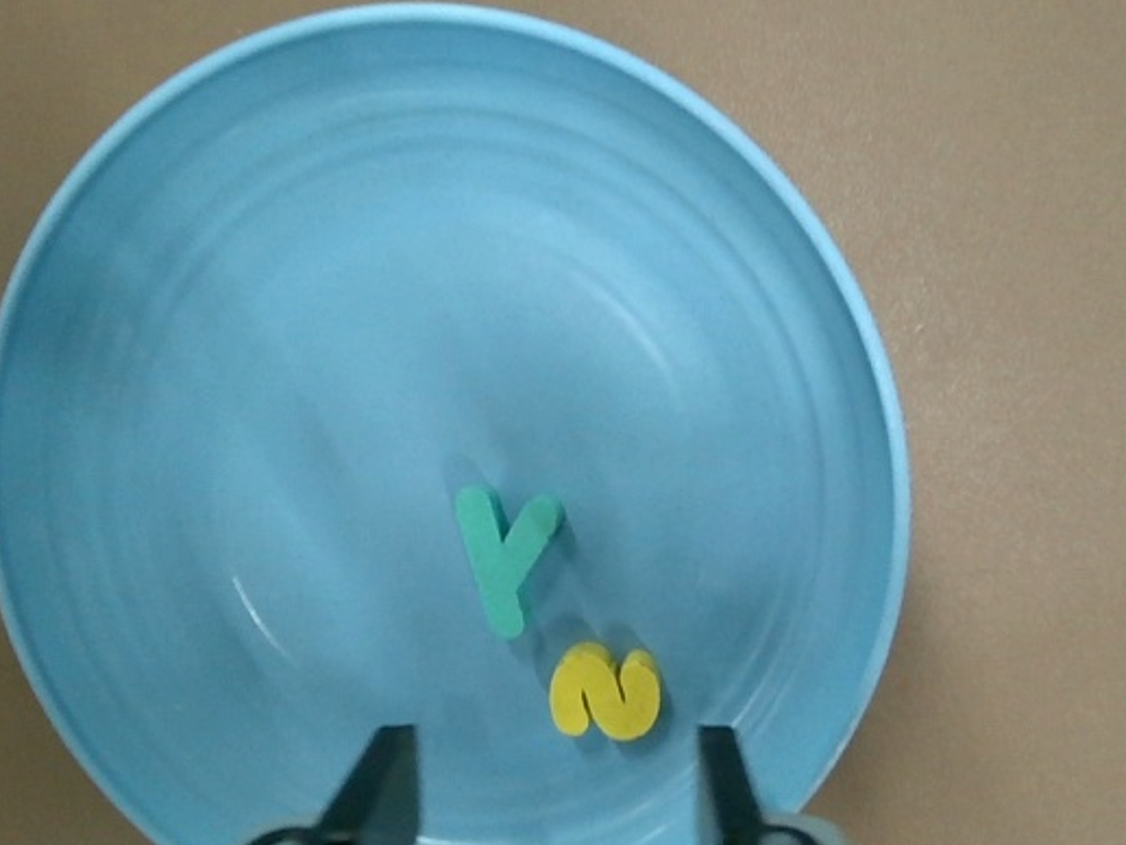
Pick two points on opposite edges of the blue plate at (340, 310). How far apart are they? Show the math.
Actual size ~ 19.5 cm
Opposite edges: (9, 286), (882, 667)
Apparent size = sqrt((882 - 9)**2 + (667 - 286)**2) = 953 px
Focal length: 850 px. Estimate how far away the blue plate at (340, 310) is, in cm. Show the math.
Depth = focal length * actual size / apparent size = 850 * 19.5 / 953 = 17.4 cm
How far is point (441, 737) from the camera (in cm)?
19.9
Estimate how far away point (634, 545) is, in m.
0.187
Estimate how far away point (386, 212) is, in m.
0.182
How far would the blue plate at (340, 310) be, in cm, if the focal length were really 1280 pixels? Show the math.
Depth = focal length * actual size / apparent size = 1280 * 19.5 / 953 = 26.2 cm
